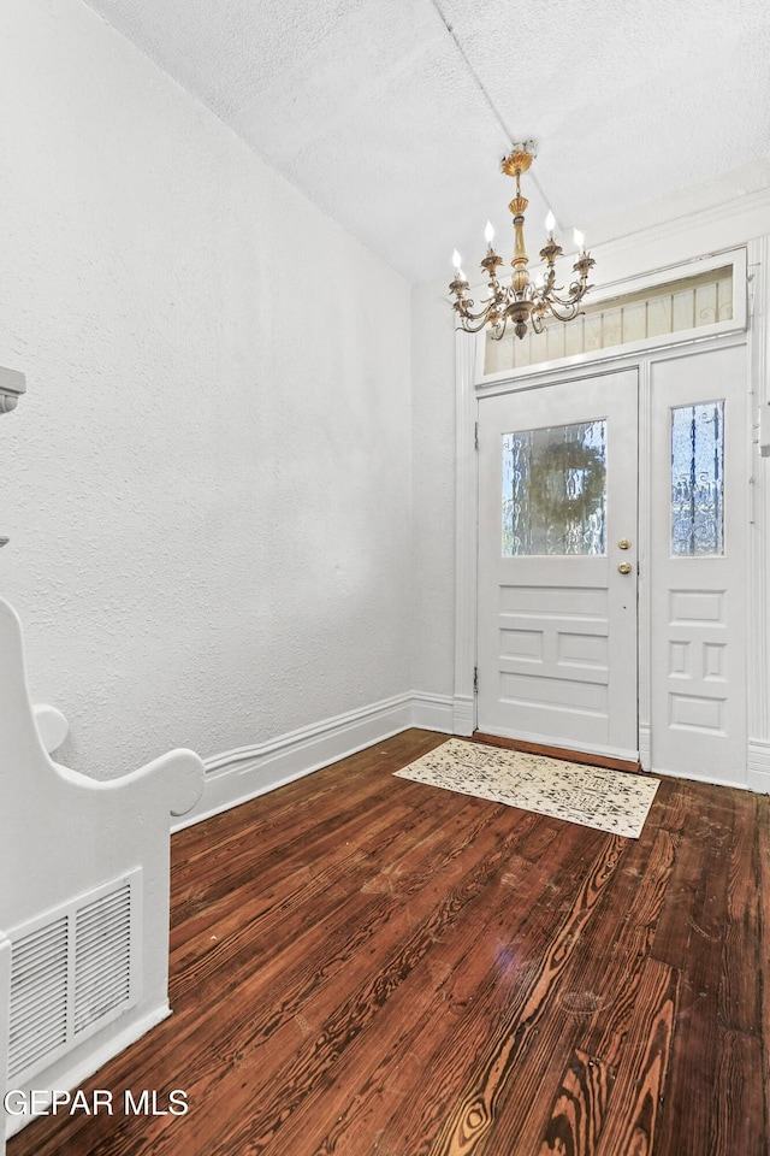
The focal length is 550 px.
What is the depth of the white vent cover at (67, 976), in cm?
99.3
